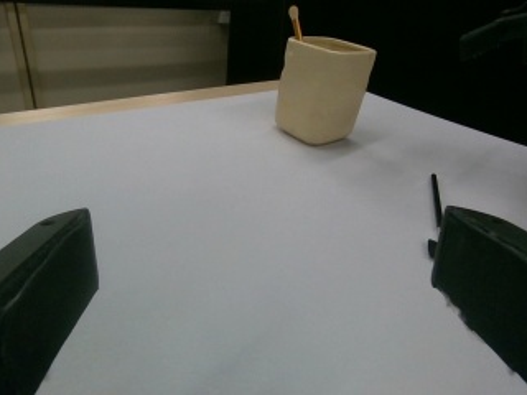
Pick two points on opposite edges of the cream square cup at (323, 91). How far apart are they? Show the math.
Physical size ~ 9.7 cm
Endpoints: (281, 81), (361, 101)
Size in pixels = sqrt((361 - 281)**2 + (101 - 81)**2) = 82 px
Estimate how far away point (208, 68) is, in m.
1.80
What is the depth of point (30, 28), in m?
1.26
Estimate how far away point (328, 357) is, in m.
0.20
